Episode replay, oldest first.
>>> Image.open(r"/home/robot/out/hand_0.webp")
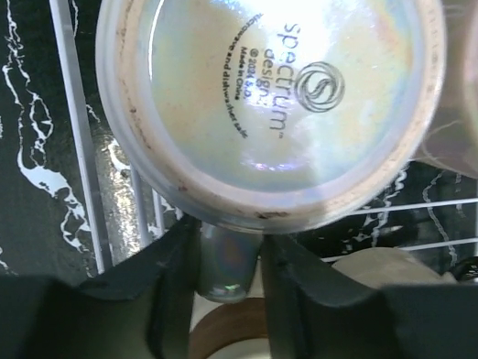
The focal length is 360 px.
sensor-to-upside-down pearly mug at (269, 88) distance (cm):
8.4
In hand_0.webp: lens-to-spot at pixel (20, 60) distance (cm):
20.1
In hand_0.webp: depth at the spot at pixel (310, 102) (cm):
8.6
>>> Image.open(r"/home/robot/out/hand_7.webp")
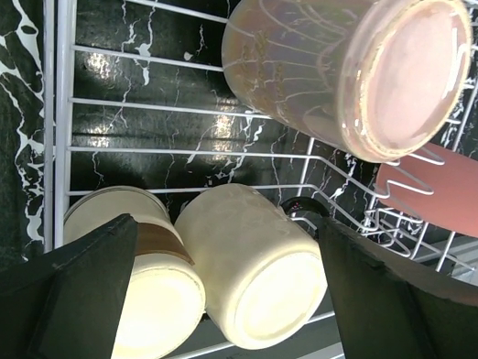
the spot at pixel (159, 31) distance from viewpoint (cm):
23.1
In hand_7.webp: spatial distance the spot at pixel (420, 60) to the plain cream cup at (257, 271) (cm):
13.3
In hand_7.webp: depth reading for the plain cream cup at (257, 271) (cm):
20.1
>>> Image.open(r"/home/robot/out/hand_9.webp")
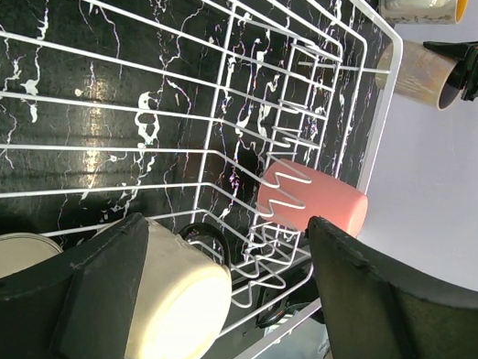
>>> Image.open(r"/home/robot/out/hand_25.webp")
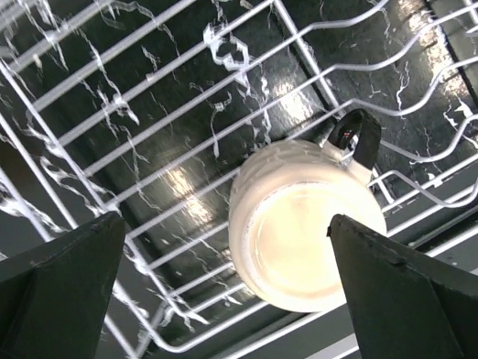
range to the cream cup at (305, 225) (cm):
18.1
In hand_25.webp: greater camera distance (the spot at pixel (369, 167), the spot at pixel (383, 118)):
spot at pixel (383, 118)
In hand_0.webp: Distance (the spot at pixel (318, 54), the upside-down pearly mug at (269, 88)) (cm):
1.4
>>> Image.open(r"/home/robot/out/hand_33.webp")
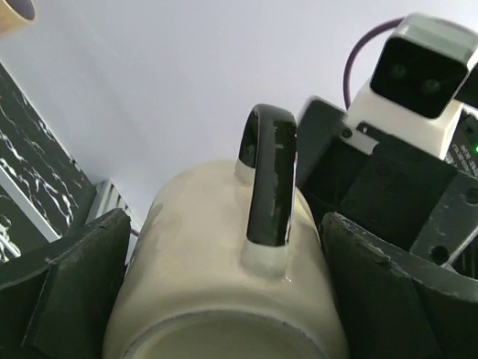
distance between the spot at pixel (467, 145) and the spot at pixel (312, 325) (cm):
21.0
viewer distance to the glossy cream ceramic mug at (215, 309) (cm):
9.2
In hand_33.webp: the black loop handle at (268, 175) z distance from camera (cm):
10.4
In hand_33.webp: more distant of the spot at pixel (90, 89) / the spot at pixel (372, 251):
spot at pixel (90, 89)
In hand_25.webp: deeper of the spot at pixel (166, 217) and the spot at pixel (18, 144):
spot at pixel (166, 217)
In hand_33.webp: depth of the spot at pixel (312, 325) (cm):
9.7
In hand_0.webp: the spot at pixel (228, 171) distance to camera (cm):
8.9
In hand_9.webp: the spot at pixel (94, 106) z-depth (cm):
24.7
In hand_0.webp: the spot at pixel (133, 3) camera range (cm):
7.8
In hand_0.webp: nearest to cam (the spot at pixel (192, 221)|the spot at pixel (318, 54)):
spot at pixel (318, 54)
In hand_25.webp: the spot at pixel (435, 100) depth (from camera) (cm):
27.3
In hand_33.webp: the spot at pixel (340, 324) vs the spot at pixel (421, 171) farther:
spot at pixel (421, 171)
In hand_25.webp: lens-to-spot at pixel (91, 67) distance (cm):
27.2
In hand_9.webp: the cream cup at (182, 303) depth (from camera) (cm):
21.7
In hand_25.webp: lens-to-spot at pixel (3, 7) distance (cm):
26.5
